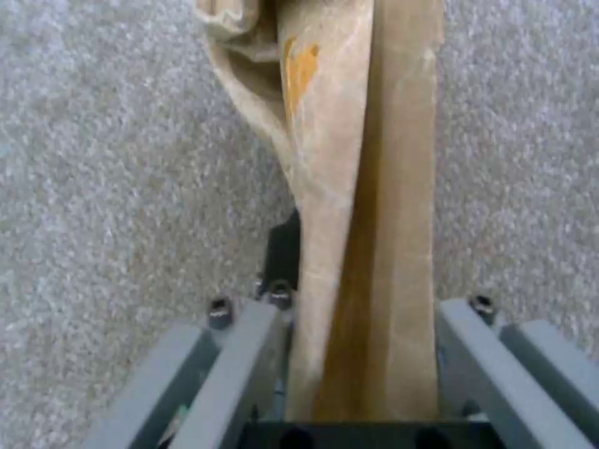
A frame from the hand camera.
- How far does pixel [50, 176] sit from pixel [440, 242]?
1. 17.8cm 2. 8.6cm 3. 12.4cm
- 1.
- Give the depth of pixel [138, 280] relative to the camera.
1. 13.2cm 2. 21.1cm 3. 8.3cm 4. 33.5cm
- 1.
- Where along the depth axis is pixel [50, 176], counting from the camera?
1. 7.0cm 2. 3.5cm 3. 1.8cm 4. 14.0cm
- 4.
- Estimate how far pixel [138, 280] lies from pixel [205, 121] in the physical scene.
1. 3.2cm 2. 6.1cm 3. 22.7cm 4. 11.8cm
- 2.
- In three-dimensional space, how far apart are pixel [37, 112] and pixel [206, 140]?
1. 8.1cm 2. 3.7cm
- 1.
